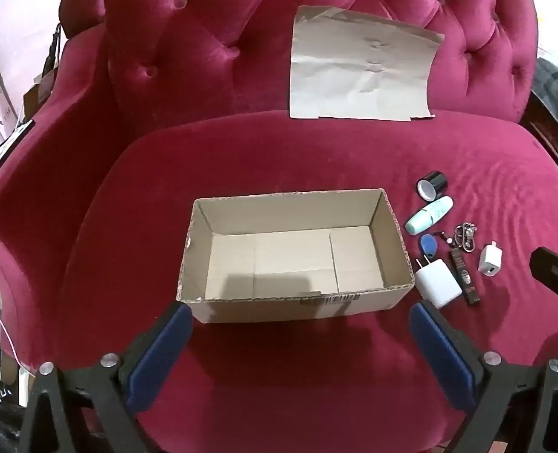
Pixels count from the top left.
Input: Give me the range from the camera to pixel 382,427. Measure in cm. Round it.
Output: Its depth is about 19 centimeters.
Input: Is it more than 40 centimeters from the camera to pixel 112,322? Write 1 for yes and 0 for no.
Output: 0
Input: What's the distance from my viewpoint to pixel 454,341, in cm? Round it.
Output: Depth: 7 centimeters.
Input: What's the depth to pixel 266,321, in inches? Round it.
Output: Looks like 10 inches.
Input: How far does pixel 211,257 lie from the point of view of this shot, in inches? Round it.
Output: That's 12 inches.
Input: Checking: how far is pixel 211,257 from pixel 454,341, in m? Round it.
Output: About 0.29 meters apart.
